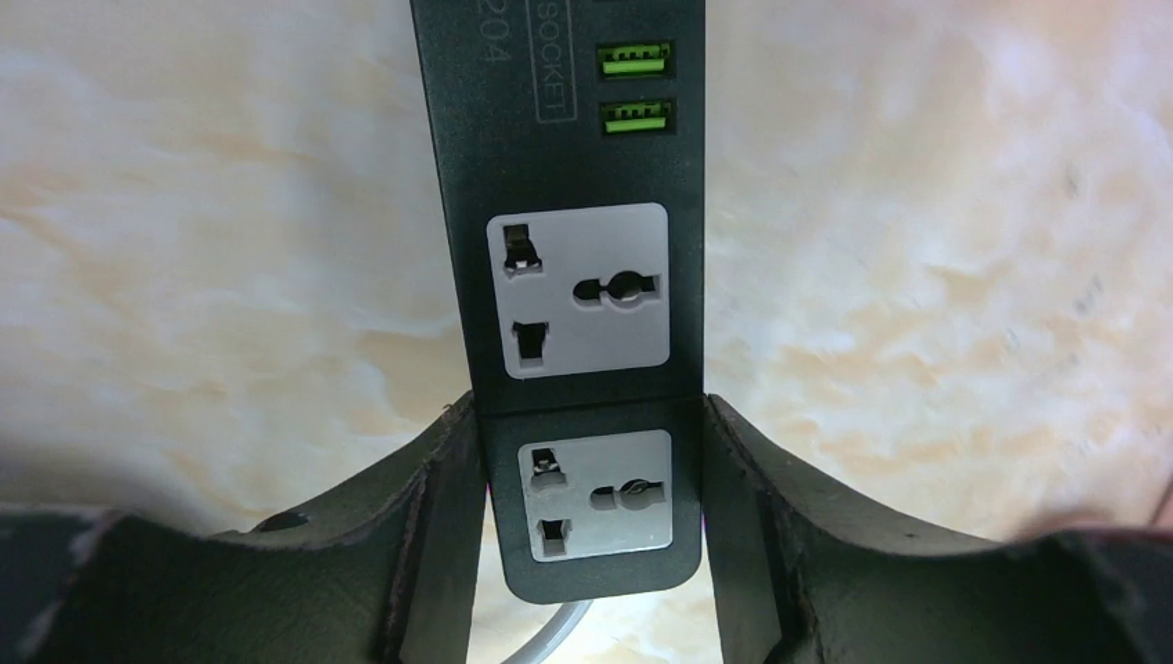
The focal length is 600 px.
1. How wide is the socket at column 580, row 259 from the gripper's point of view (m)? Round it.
Just about 0.03 m.
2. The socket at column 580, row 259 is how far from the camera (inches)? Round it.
I'd estimate 4 in.
